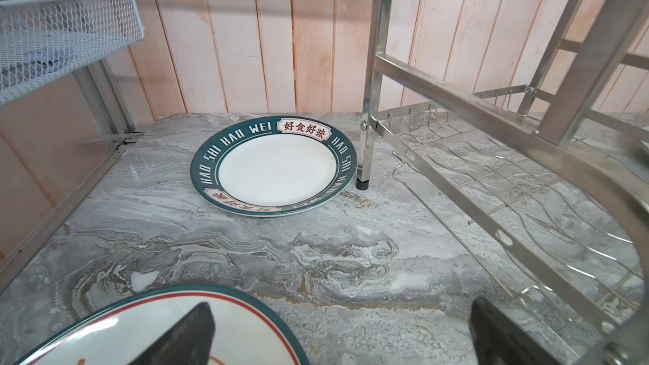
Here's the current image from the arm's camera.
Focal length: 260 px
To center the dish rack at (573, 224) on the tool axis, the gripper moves 263 millimeters to the right and 102 millimeters down.
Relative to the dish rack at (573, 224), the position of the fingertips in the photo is lower.
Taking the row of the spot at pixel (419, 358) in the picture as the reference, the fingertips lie above it.
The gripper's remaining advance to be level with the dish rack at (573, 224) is 172 millimeters.
